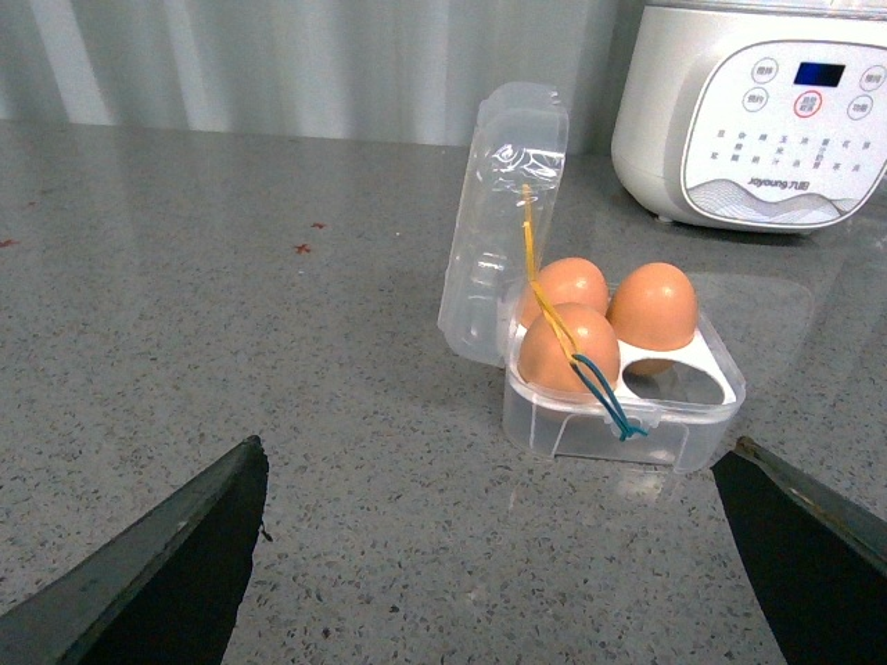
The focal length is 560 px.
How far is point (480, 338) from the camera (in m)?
0.232
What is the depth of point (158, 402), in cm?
25.2
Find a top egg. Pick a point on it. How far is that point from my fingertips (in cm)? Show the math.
Where the fingertips would meet: pixel (491, 457), depth ≈ 10.2 cm
Top egg: pixel (654, 308), depth ≈ 24.9 cm
Forward = object depth - fingertip depth = 24.9 - 10.2 = 14.7 cm
Right of the fingertips ≈ 8.7 cm
Down from the fingertips ≈ -3.6 cm
Distance = sqrt(forward^2 + right^2 + down^2) = sqrt(14.7^2 + 8.7^2 + (-3.6)^2) = 17.5 cm
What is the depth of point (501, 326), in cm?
23.1
